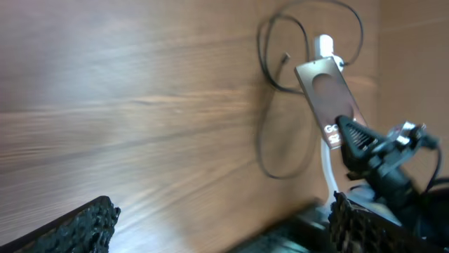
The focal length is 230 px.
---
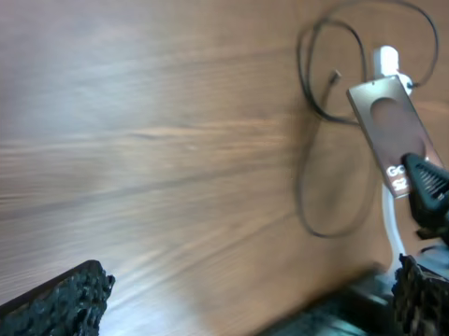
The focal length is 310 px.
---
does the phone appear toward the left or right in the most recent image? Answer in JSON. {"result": "right"}
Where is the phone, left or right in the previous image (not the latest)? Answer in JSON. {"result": "right"}
